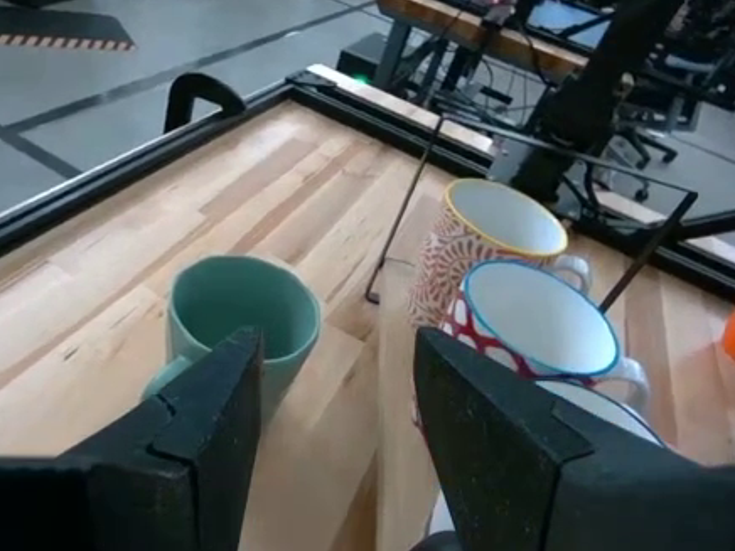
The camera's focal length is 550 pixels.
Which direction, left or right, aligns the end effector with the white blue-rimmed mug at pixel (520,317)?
Confirmed: right.
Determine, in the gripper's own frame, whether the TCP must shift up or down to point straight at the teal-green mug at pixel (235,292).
In the end effector's frame, the vertical direction toward the teal-green mug at pixel (235,292) is down.
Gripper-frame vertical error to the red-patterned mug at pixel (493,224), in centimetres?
The up/down move of the end effector in its own frame that lines it up with the red-patterned mug at pixel (493,224) is 4.6 centimetres down.
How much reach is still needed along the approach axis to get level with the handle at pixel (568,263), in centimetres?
23.6 centimetres ahead.
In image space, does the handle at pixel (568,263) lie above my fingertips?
Yes.
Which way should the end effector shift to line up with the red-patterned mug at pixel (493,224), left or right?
Hmm, right.
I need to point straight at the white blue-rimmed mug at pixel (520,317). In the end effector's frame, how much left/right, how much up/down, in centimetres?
Shift 10.7 centimetres to the right and 7.2 centimetres down.
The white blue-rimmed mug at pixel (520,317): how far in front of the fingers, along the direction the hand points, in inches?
About 6.4 inches, forward only.
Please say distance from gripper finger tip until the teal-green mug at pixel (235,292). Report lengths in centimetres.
It measures 25.2 centimetres.
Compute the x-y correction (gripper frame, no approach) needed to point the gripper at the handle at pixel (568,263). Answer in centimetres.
In the tool frame, pointing the fingers straight at the handle at pixel (568,263) calls for a shift of 16.6 centimetres to the right and 6.9 centimetres down.
